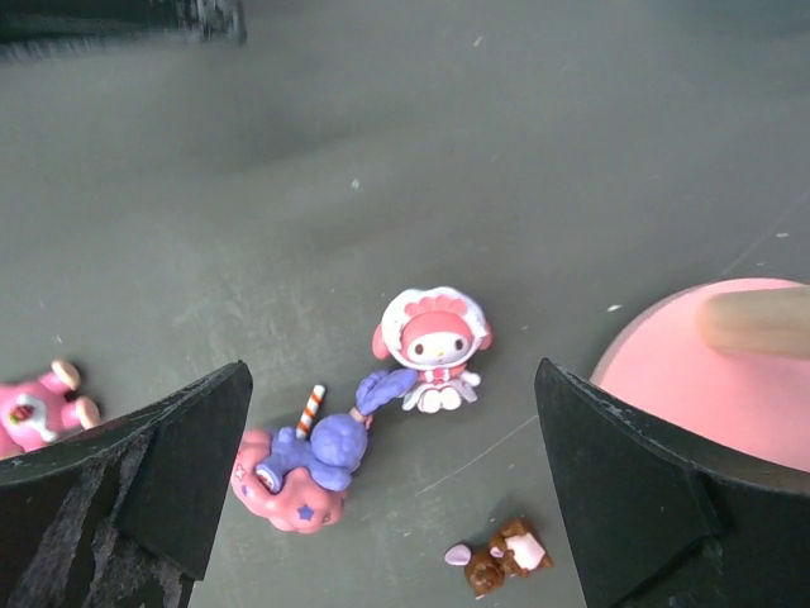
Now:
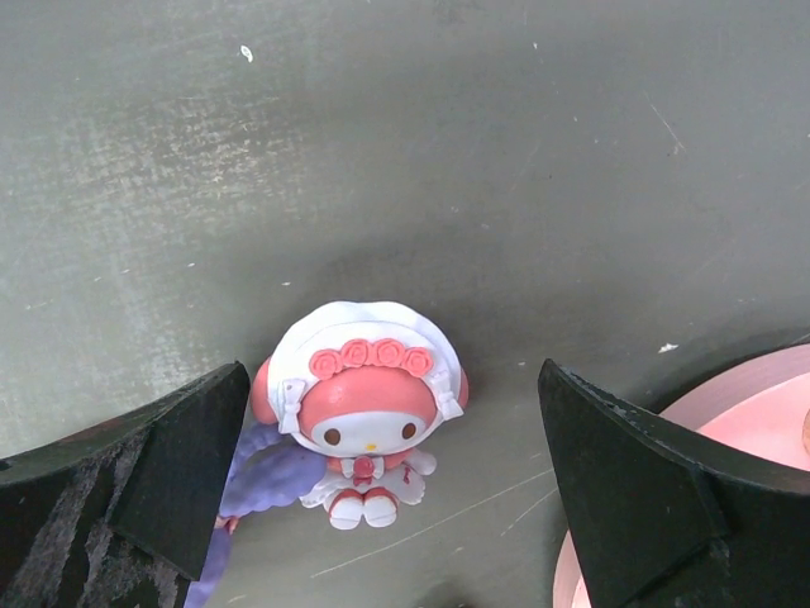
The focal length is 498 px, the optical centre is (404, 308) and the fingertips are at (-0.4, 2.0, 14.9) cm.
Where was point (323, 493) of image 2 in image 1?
[417, 393]
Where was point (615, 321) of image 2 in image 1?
[576, 293]
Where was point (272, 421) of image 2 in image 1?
[385, 353]
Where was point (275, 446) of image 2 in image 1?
[385, 375]
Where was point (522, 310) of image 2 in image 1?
[517, 294]
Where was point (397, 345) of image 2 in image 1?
[446, 297]
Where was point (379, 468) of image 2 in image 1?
[446, 374]
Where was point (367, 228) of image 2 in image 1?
[422, 258]
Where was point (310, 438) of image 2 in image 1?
[407, 357]
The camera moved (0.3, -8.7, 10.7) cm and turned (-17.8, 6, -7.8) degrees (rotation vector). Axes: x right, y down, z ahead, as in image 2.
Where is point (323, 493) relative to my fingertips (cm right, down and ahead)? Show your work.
In image 1: (417, 393)
Lens distortion: small
With the camera's turn undone = (417, 393) rotated by (17.8, -6, 7.8) degrees = (364, 235)
Shift in y = 235 - 493 = -258 px
Pixels from centre = 235 - 308 = -73 px
Depth = (focal length × move down - pixels from centre × move ahead) / shift = (498 × (-8.7) - (-73) × 10.7) / (-258) = (-4332.6 - (-781.1)) / (-258) = -3551.5 / (-258) = 13.8 cm
Right of the camera = (x - centre x) × depth / focal length = (323 - 404) × 13.8 / 498 = -2.2 cm
Down from the camera = (y - centre y) × depth / focal length = (493 - 308) × 13.8 / 498 = 5.1 cm
From the fingertips = (right, down, depth) - fingertips = (-2.2, 5.1, 13.8) - (-0.4, 2.0, 14.9) = (-1.8, 3.1, -1.1) cm
Would the fingertips close on that exact spot? maybe
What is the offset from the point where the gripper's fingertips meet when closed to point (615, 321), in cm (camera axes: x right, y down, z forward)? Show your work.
In image 1: (576, 293)
Lens distortion: small
With the camera's turn undone = (576, 293) rotated by (17.8, -6, 7.8) degrees = (538, 156)
Shift in y = 156 - 321 = -165 px
Pixels from centre = 156 - 308 = -152 px
Depth = (focal length × move down - pixels from centre × move ahead) / shift = (498 × (-8.7) - (-152) × 10.7) / (-165) = (-4332.6 - (-1626.4)) / (-165) = -2706.2 / (-165) = 16.4 cm
Right of the camera = (x - centre x) × depth / focal length = (615 - 404) × 16.4 / 498 = 6.9 cm
Down from the camera = (y - centre y) × depth / focal length = (321 - 308) × 16.4 / 498 = 0.4 cm
From the fingertips = (right, down, depth) - fingertips = (6.9, 0.4, 16.4) - (-0.4, 2.0, 14.9) = (7.3, -1.6, 1.5) cm
Would the fingertips close on that exact spot? no
